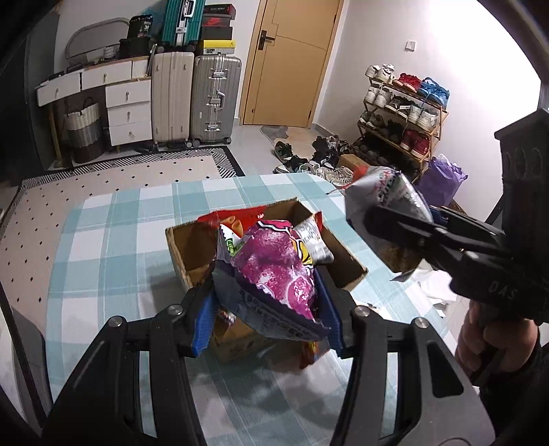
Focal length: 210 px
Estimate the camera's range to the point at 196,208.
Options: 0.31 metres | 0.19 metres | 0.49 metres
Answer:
0.49 metres
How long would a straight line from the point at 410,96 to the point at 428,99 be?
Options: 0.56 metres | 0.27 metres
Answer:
0.27 metres
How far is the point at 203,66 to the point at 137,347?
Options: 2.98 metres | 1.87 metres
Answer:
1.87 metres
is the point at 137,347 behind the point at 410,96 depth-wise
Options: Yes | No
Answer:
No
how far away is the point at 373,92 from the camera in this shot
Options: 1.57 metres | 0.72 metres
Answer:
1.57 metres
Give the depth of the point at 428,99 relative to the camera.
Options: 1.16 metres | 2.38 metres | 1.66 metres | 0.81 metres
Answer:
1.16 metres
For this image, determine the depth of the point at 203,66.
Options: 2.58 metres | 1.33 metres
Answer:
1.33 metres
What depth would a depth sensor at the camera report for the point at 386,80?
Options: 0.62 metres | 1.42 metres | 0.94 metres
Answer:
1.42 metres
